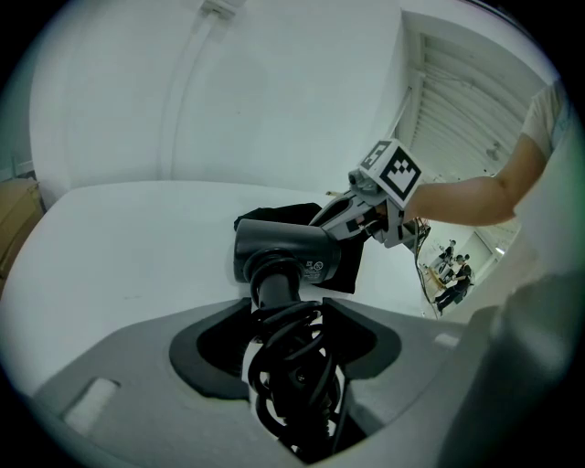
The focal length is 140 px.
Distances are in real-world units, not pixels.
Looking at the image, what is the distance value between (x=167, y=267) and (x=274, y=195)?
0.375 m

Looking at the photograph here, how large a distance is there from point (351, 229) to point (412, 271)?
0.428m

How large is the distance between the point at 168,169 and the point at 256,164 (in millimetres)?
301

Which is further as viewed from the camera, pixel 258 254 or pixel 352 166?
pixel 352 166

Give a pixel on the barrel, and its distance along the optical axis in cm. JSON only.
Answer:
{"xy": [290, 249], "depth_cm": 14.0}

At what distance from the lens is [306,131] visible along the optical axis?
543 mm

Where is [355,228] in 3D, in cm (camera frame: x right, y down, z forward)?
(9.5, -0.4, 19.2)

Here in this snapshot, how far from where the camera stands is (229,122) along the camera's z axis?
0.328 metres

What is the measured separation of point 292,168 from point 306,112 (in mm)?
262

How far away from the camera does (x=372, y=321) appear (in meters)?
0.065

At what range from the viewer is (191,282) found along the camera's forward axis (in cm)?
13.5

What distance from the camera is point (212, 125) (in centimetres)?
30.1

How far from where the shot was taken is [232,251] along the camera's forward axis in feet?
0.652

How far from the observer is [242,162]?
445mm

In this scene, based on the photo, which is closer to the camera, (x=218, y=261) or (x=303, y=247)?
(x=303, y=247)

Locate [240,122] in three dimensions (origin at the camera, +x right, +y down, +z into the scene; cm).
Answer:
(-15.2, -33.7, 34.9)

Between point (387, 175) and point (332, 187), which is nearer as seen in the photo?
point (387, 175)

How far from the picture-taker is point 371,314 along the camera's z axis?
7.3 cm
